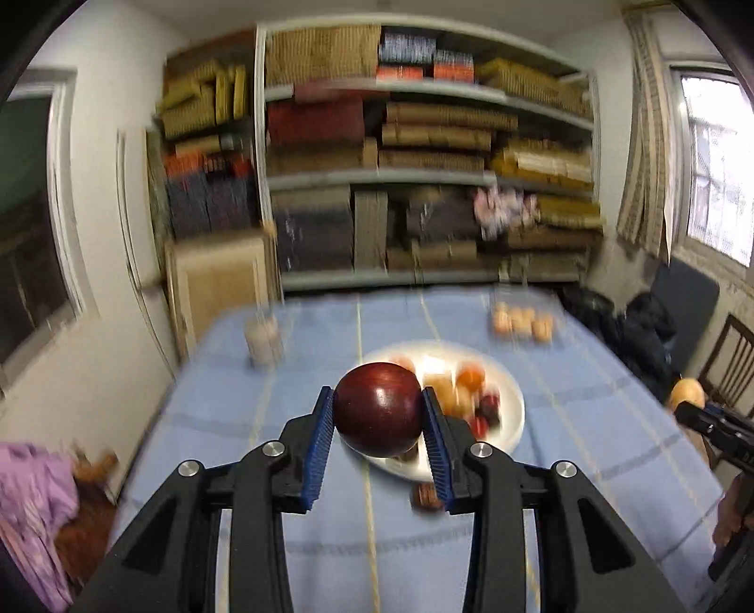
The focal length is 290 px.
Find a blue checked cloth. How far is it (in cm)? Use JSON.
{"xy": [362, 552], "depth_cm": 22.6}
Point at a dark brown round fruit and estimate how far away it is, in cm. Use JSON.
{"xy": [378, 399], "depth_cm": 10.2}
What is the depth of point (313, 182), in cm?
123.1
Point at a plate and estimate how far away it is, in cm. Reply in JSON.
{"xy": [430, 356], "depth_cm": 48.7}
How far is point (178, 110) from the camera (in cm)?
95.0
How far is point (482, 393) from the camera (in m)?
0.39
